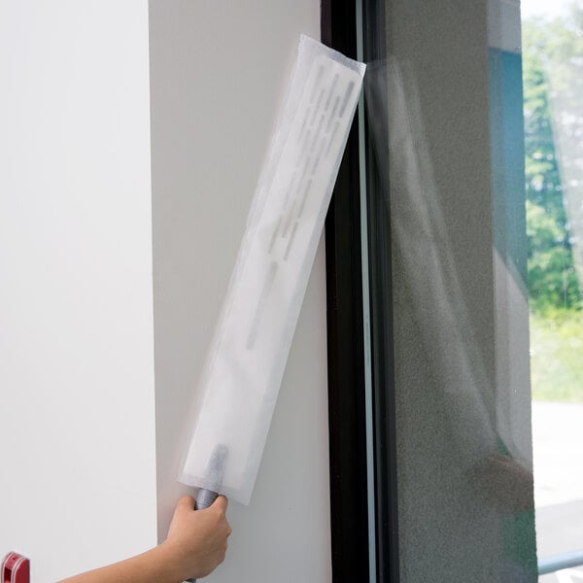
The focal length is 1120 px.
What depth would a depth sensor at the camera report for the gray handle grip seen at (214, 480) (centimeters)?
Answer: 118.1
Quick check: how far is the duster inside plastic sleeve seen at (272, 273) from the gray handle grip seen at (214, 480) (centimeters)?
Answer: 23.4
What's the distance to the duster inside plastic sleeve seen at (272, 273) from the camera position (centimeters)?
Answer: 123.3
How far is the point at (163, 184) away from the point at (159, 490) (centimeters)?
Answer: 32.1
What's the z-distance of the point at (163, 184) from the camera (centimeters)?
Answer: 117.6
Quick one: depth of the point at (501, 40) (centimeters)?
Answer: 112.1
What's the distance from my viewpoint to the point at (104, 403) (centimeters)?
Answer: 125.4
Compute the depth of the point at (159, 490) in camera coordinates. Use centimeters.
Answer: 116.9
